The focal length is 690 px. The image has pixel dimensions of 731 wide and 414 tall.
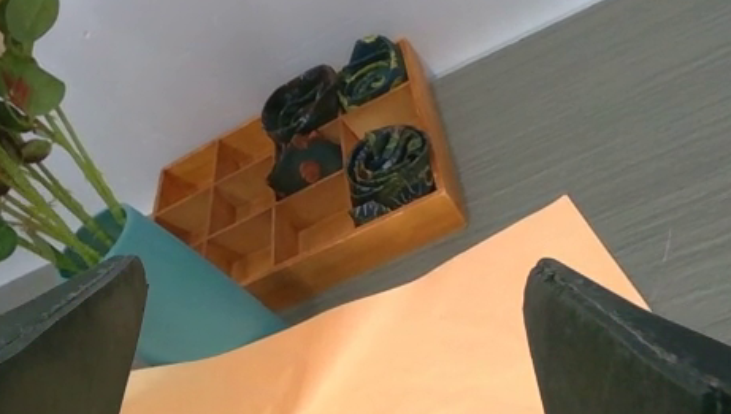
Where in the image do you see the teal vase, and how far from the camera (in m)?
(178, 295), 0.474 m

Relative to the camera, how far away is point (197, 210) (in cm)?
77.4

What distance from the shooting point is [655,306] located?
0.469 metres

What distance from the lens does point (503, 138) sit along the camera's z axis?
647 millimetres

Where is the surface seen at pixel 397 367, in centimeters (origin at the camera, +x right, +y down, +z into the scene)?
(2.4, 12.5, 54.1)

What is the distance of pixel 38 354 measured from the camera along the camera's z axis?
0.098 m

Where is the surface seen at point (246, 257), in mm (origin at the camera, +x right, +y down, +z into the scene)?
(-123, 52, 708)

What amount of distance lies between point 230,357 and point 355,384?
0.344 ft

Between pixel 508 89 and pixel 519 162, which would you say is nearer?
pixel 519 162

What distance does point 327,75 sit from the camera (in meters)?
0.745

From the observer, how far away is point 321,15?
0.732 metres

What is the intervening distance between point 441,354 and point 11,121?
345mm

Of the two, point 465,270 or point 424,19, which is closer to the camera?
point 465,270

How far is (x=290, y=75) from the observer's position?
2.559 ft

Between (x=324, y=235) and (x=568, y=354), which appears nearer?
(x=568, y=354)

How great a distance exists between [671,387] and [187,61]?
74.1cm

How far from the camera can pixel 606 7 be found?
69.2cm

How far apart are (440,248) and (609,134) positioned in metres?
0.173
